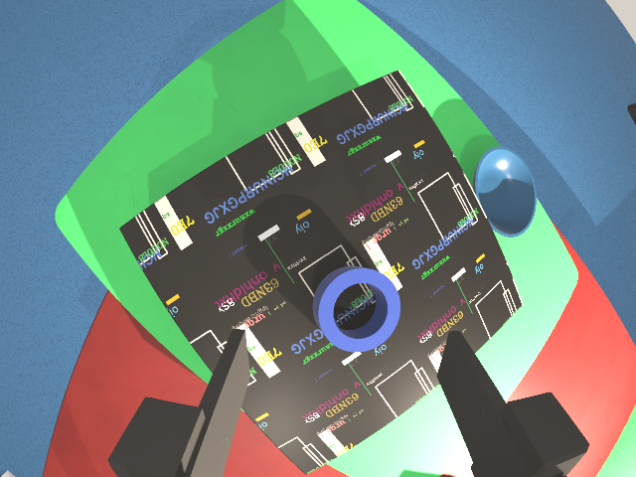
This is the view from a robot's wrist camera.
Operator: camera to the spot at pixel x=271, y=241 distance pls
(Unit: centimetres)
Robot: 18 centimetres
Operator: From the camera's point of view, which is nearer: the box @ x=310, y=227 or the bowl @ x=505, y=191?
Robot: the box
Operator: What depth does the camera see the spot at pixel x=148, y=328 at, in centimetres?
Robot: 22 centimetres
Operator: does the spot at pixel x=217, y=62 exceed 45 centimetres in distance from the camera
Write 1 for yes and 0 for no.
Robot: 0
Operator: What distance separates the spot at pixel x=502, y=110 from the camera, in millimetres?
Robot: 1225 millimetres
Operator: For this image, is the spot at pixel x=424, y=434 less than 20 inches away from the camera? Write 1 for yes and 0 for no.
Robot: 1
